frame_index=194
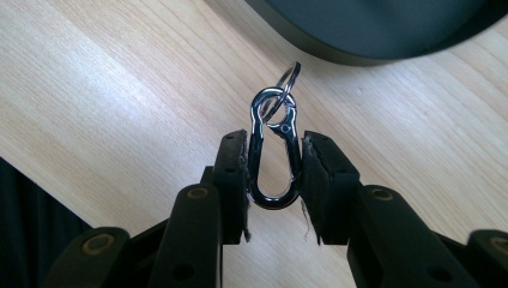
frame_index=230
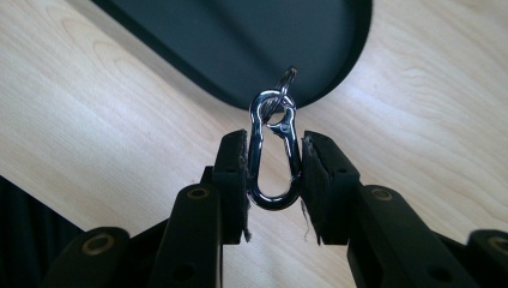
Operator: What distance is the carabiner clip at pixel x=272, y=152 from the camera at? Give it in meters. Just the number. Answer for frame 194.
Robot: 0.157
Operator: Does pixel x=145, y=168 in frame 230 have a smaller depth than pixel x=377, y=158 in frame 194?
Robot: No.
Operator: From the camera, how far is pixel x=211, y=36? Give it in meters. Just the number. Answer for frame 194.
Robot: 0.146
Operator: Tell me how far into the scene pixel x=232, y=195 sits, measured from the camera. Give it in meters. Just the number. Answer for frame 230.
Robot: 0.077
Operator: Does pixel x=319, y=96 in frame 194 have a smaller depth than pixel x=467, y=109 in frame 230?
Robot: Yes.
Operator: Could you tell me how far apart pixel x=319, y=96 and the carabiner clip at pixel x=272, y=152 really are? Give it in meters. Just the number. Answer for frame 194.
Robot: 0.043
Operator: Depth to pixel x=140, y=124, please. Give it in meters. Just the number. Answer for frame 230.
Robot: 0.221
